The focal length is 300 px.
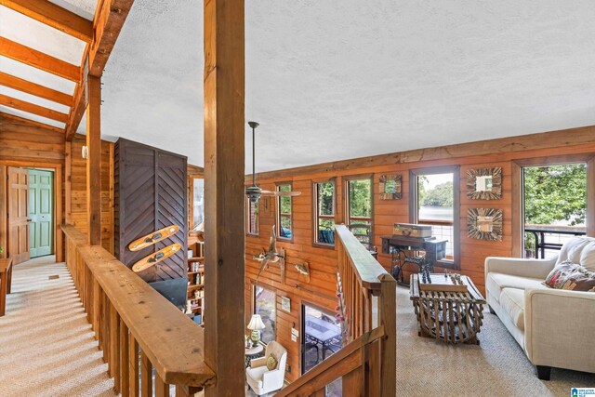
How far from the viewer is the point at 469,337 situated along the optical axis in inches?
102

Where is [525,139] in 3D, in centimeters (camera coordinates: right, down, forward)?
(284, -73, 375)

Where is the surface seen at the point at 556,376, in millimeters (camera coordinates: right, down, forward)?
(1848, 1267, 2150)

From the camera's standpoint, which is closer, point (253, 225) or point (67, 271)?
point (67, 271)

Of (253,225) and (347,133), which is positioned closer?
(347,133)

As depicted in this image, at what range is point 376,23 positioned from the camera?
6.43 feet

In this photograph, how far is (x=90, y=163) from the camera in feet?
9.89

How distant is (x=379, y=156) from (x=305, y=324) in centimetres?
421

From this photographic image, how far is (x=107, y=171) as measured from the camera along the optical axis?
20.9 ft

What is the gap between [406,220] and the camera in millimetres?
4895

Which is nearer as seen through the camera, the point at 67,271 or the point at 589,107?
the point at 589,107

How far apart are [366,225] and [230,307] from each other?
16.4 ft

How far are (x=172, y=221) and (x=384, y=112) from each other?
505cm

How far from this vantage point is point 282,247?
7477 mm

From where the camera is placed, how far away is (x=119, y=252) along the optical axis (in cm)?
574

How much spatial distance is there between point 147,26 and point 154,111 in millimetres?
2192

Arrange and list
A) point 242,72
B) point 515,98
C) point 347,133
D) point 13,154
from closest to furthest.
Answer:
point 242,72, point 515,98, point 347,133, point 13,154

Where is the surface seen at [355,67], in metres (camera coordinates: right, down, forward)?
(0.49, -1.10, 2.54)

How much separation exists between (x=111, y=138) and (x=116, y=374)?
5.53 m

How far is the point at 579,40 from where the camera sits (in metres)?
1.96

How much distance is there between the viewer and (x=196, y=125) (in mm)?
4676

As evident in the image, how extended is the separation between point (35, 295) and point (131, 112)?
2644 millimetres

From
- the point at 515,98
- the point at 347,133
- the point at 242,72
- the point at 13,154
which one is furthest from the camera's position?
the point at 13,154
